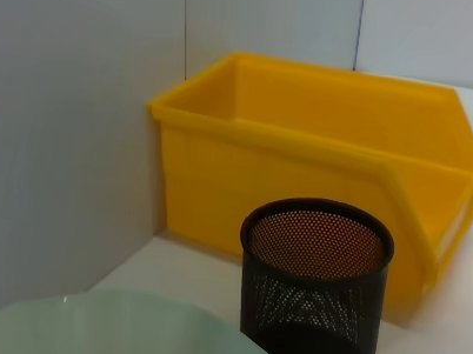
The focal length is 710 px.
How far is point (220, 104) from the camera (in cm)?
61.1
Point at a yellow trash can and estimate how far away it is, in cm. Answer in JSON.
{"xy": [381, 129], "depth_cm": 57.1}
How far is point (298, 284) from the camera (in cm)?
36.9
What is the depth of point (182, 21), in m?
0.545
